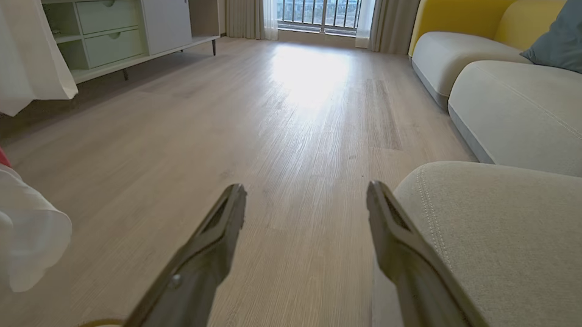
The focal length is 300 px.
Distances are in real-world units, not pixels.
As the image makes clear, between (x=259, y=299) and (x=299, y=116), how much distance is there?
3.381 feet

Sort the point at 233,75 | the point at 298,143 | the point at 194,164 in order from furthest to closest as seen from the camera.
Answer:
the point at 233,75, the point at 298,143, the point at 194,164

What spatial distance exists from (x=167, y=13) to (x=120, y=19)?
0.386 meters

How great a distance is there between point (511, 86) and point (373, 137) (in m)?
0.550

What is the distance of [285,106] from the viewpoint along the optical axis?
165.5 centimetres

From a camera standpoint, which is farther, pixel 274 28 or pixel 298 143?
pixel 274 28

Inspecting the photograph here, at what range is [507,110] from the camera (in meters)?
0.984

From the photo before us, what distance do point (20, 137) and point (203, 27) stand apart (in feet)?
5.073

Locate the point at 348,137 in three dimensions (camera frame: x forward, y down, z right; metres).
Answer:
(1.346, -0.114, 0.258)

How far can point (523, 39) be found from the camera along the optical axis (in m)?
1.865

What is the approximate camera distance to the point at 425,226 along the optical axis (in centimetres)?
38.9

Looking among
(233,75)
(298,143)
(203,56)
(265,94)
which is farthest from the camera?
(203,56)

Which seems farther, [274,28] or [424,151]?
[274,28]

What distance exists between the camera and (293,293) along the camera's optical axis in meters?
0.671

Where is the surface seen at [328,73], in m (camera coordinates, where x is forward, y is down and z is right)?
(2.309, -0.696, 0.291)

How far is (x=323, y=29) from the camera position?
11.676 ft

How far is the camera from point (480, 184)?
1.397ft

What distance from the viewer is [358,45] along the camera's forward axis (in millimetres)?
3460

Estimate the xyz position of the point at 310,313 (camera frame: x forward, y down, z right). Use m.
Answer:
(0.636, 0.306, 0.041)

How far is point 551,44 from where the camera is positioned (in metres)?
1.380

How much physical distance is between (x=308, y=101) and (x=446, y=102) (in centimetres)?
78.5

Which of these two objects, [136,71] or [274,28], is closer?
[136,71]

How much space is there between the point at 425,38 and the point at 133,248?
2366 millimetres
